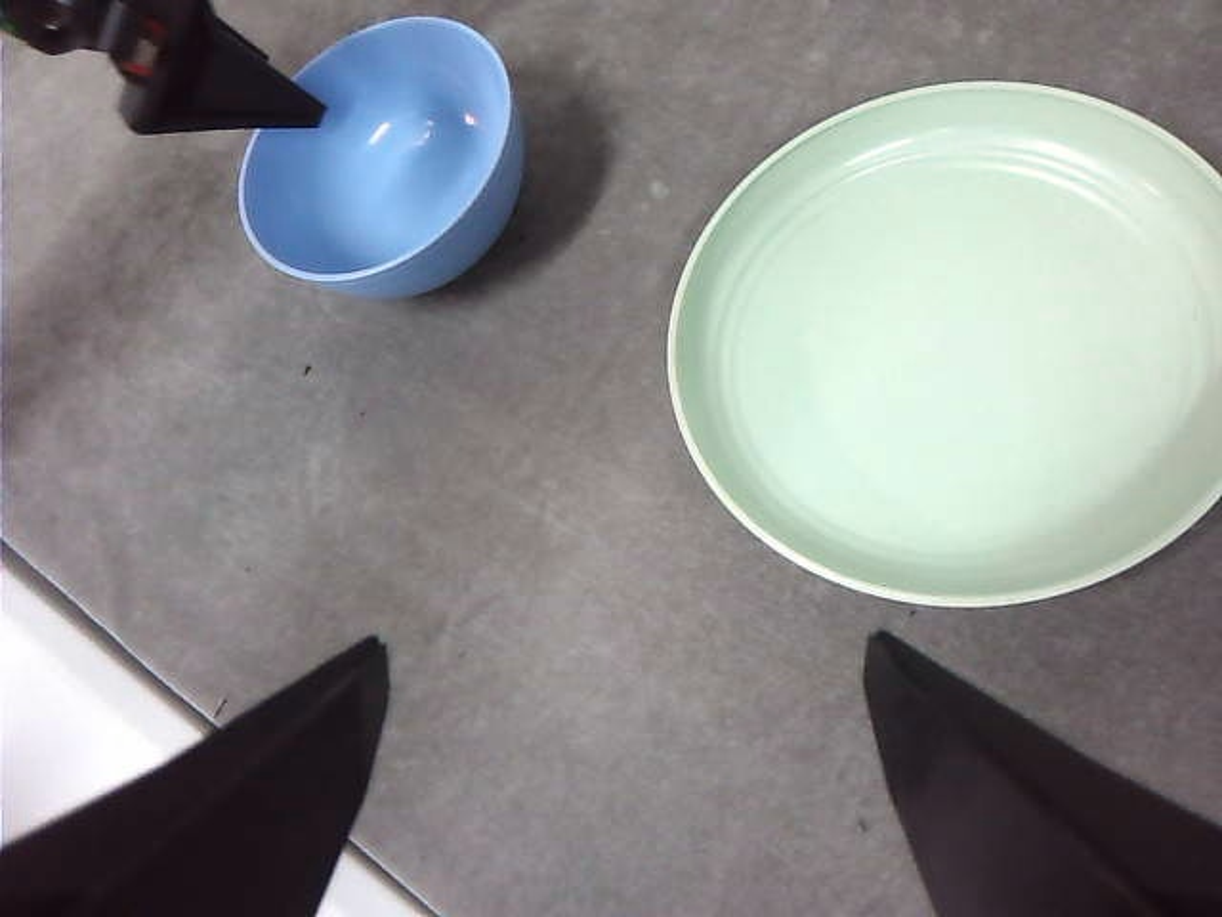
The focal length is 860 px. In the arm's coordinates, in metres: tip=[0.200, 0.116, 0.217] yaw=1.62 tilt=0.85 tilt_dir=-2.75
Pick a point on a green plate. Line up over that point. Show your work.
Green plate: pixel (944, 354)
Where the gripper would land: (826, 764)
Error right in the image: about 0.056 m
Error up in the image: about 0.142 m
Image right, in the arm's axes = (cos(yaw), sin(yaw)) = (cos(1.62), sin(1.62)) = (-0.049, 0.999)
Image up, in the arm's axes = (-sin(yaw), cos(yaw)) = (-0.999, -0.049)
Move = error right * image right + error up * image up = 0.056 * (-0.049, 0.999) + 0.142 * (-0.999, -0.049) = (-0.145, 0.049) m
Goal = tip + move = (0.200, 0.116) + (-0.145, 0.049) = (0.055, 0.165) m
Length of the move = sqrt((-0.145)^2 + 0.049^2) = 0.153 m
Lined up to begin with (within 0.02 m)? 0.153 >= 0.02, so no
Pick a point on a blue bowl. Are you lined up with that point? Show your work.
Blue bowl: pixel (379, 201)
Where the gripper would land: (826, 764)
Error right in the image: about -0.194 m
Error up in the image: about 0.266 m
Image right, in the arm's axes = (cos(yaw), sin(yaw)) = (cos(1.62), sin(1.62)) = (-0.049, 0.999)
Image up, in the arm's axes = (-sin(yaw), cos(yaw)) = (-0.999, -0.049)
Move = error right * image right + error up * image up = -0.194 * (-0.049, 0.999) + 0.266 * (-0.999, -0.049) = (-0.256, -0.207) m
Goal = tip + move = (0.200, 0.116) + (-0.256, -0.207) = (-0.056, -0.091) m
Length of the move = sqrt((-0.256)^2 + (-0.207)^2) = 0.329 m
Lined up (within 0.02 m)? 0.329 >= 0.02, so no
